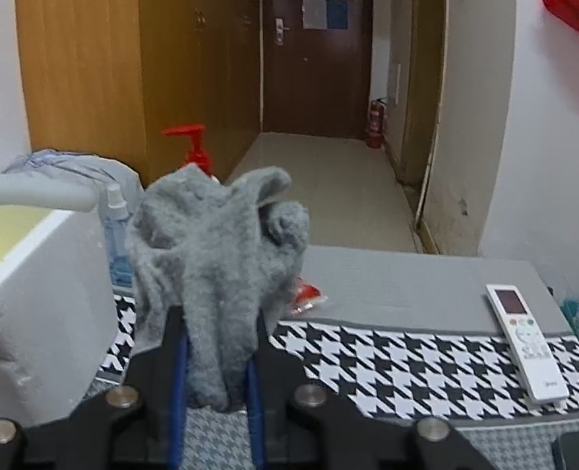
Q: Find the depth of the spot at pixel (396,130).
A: roughly 307.6 centimeters
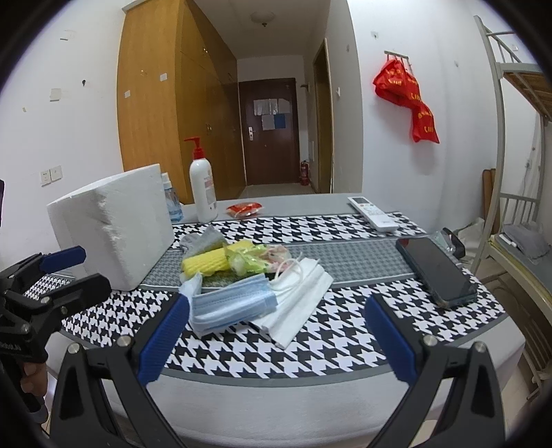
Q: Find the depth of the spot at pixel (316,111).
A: roughly 248.2 centimeters
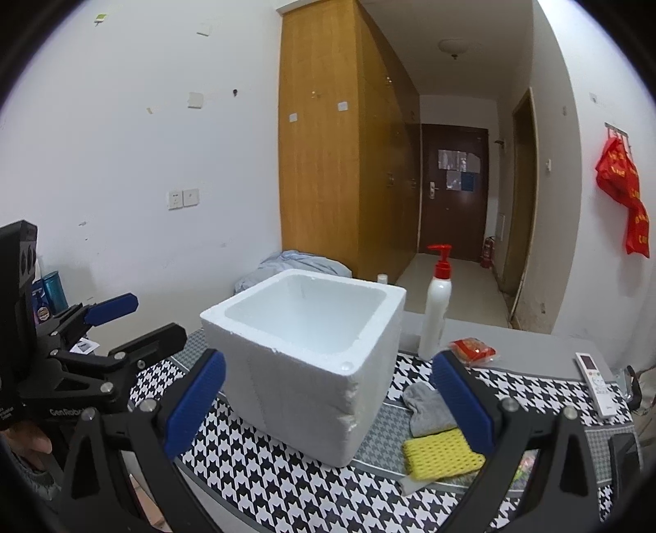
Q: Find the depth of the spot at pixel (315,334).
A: roughly 38.0 centimeters
